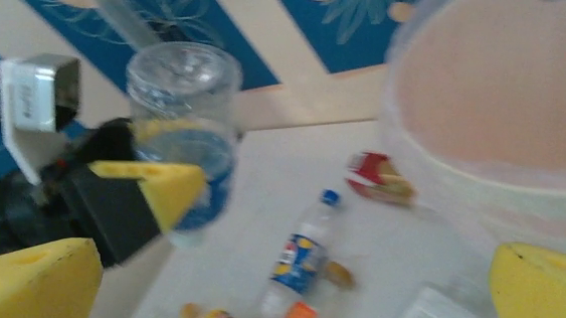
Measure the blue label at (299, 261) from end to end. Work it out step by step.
Physical span ≈ 7.4 cm
Edges: (287, 286), (311, 239)
Span in pixels = √((311 - 287)² + (286 - 239)²) = 53 px
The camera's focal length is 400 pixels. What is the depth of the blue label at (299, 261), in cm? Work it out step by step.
Distance = focal length · physical span / span in pixels = 400 · 7.4 / 53 = 55.8 cm
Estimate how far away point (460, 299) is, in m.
0.439
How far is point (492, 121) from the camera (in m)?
0.432
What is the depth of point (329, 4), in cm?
63.0
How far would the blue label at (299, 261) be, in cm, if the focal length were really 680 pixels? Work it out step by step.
Distance = focal length · physical span / span in pixels = 680 · 7.4 / 53 = 94.9 cm
